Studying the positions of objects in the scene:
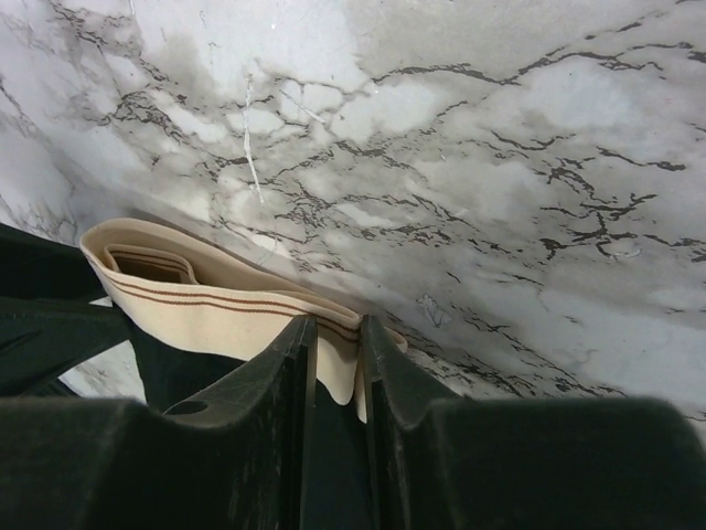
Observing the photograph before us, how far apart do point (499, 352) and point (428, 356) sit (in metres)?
0.03

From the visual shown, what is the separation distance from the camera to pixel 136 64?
6.35 inches

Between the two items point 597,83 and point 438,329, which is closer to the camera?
point 597,83

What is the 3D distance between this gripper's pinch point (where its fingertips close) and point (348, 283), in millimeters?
15

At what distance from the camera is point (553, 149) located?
0.10 m

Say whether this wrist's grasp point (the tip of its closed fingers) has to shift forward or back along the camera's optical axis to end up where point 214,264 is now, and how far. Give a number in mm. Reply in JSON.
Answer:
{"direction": "forward", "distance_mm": 34}

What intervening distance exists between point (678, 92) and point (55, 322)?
221 millimetres

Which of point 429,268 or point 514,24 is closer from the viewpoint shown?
point 514,24

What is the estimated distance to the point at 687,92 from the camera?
0.08 metres

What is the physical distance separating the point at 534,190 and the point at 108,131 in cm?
18.1

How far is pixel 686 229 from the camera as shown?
9.1 centimetres

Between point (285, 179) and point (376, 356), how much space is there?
74 mm

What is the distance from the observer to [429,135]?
0.370 ft

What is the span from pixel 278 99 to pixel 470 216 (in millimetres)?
69

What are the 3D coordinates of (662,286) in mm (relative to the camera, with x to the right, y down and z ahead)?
(71, 4, 99)

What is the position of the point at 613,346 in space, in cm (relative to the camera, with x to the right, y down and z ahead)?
(6.7, 2.0, 11.1)

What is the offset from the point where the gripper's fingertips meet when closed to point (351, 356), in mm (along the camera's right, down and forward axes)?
(4, 12, 7)

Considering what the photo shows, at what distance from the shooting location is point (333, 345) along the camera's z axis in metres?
0.15

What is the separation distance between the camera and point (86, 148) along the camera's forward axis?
206 mm

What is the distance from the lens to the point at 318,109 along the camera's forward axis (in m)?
0.13

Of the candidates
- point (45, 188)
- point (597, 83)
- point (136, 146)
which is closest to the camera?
point (597, 83)

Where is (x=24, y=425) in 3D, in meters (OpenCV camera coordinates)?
(-0.026, 0.012, 0.033)

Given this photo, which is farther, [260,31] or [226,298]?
[226,298]

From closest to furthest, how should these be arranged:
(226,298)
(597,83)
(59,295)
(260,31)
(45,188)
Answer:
(597,83), (260,31), (226,298), (59,295), (45,188)

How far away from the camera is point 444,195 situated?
0.12 meters

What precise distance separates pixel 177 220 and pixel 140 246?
20 millimetres

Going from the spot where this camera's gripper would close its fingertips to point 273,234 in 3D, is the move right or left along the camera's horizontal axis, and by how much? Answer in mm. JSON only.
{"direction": "left", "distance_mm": 25}
